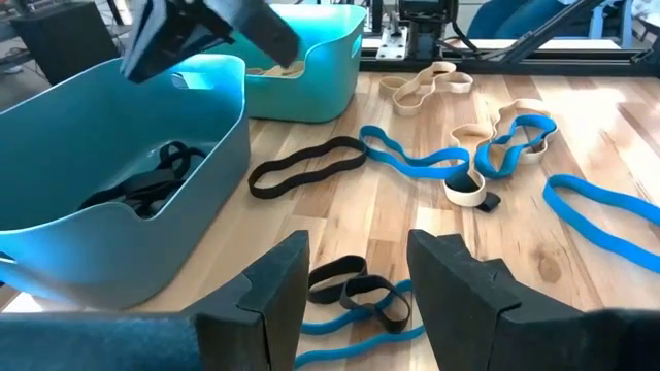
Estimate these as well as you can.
What's the left-right and up-down distance between where the gripper is pointing and the teal basket at column 95, row 257? Round it. Answer: left 16 cm, down 6 cm
how much further does the gripper need to advance to be level with the teal basket at column 95, row 257
Round it. Answer: around 9 cm
